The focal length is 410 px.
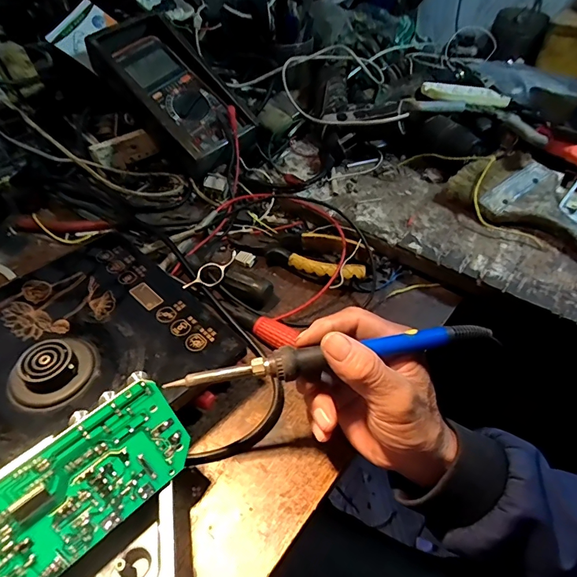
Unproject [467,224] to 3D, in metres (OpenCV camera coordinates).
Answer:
(0.194, -0.069, 0.444)

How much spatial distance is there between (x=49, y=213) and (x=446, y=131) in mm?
485

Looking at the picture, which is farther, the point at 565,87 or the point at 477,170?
the point at 565,87

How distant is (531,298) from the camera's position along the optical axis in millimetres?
374

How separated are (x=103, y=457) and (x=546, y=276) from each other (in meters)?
0.401

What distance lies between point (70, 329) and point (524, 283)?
15.80 inches

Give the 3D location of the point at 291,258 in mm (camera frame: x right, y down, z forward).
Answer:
(3, -31, 421)

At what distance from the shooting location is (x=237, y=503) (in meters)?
0.286

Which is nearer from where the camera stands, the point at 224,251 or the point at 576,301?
the point at 576,301

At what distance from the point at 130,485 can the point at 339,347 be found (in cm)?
15.2

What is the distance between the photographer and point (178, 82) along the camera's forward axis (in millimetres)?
513

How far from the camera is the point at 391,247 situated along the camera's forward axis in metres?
0.430

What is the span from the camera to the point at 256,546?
0.885ft

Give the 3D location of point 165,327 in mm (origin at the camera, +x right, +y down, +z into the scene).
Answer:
(-99, 31, 326)

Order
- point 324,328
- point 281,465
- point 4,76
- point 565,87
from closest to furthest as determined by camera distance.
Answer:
1. point 324,328
2. point 281,465
3. point 4,76
4. point 565,87

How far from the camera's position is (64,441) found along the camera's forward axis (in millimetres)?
228

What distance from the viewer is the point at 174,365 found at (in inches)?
11.92

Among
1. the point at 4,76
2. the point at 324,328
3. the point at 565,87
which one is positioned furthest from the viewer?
the point at 565,87

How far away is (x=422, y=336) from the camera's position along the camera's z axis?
271 millimetres

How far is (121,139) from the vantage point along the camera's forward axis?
0.532 m

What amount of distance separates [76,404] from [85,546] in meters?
0.088

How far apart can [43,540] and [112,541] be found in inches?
1.97

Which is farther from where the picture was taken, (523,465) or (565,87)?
(565,87)
